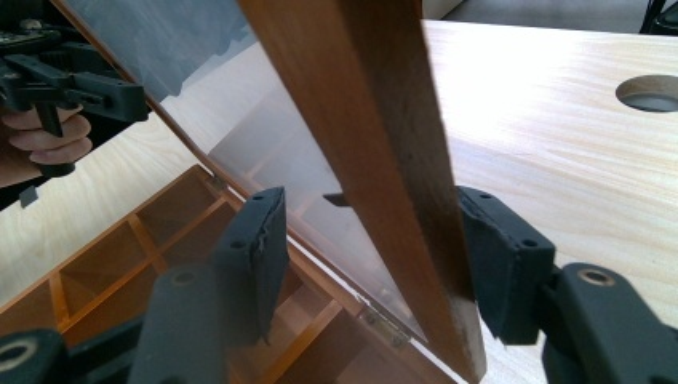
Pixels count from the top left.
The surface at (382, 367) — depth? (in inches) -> 7.6 inches.
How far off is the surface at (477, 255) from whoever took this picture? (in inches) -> 3.3 inches.
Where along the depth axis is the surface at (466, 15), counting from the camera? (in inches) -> 80.2 inches.
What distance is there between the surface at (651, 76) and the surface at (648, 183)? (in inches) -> 4.8 inches.
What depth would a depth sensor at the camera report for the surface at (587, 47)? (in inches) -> 13.0 inches.
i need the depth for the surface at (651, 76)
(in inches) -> 11.0 inches.
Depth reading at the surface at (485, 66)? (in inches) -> 14.2 inches.
